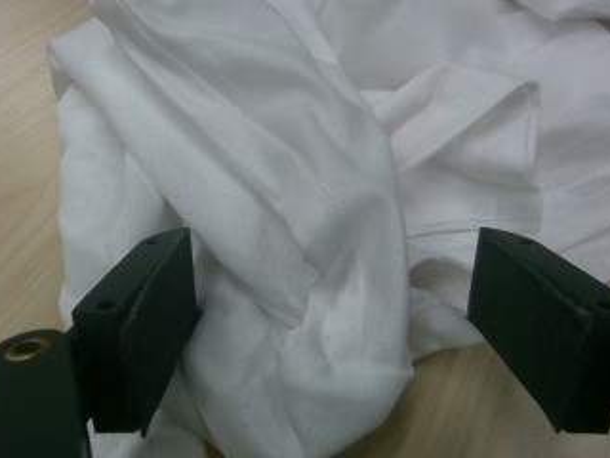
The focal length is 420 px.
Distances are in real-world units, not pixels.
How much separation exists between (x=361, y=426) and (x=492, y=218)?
2.35 inches

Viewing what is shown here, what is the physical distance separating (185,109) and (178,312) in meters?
0.050

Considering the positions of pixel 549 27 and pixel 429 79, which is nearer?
pixel 429 79

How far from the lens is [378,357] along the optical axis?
0.268 ft

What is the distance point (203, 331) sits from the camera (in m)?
0.094

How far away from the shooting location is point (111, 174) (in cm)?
11.1

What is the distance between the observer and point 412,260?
0.100 meters

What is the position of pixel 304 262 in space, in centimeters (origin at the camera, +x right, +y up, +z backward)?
(0.0, -0.7, -9.1)

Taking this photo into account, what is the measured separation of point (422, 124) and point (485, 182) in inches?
0.90

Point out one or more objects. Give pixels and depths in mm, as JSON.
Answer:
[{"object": "cloth", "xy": [317, 172], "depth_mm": 94}]

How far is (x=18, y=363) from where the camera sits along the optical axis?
5.7cm

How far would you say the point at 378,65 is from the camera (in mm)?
131

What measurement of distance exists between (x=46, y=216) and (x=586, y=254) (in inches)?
6.64

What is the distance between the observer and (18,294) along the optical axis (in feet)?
0.398

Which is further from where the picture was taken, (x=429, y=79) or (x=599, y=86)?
(x=599, y=86)

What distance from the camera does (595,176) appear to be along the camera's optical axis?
125 mm

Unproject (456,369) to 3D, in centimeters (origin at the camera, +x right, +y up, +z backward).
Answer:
(3.9, -3.7, -10.9)

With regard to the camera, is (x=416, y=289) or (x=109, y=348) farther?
(x=416, y=289)
